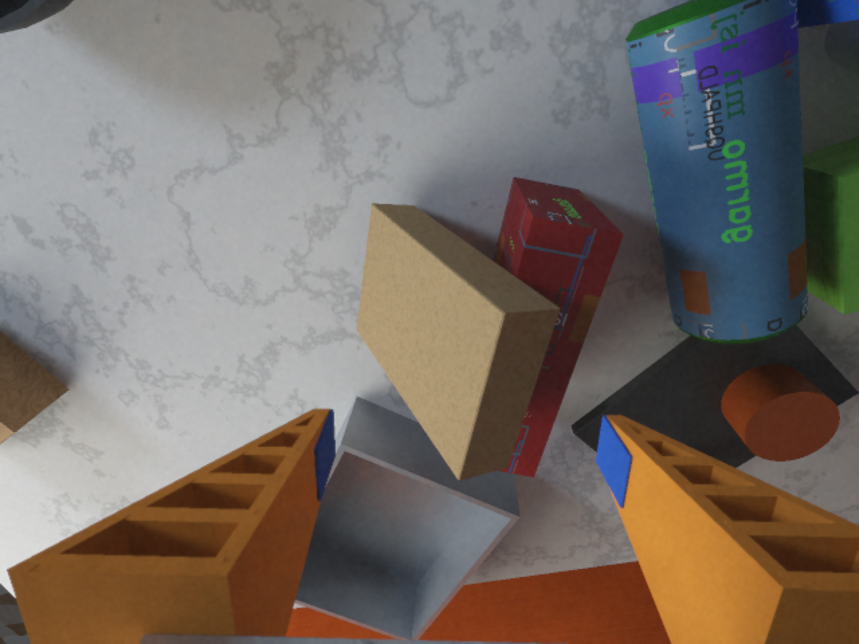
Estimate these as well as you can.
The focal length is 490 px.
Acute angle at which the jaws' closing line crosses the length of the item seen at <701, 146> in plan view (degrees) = 69
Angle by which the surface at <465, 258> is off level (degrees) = 90
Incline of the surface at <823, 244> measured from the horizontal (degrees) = 90
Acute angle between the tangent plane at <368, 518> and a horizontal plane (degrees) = 0
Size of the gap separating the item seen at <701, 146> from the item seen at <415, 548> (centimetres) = 13.1
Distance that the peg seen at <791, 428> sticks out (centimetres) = 2.6
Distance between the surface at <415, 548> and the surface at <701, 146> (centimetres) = 30.2
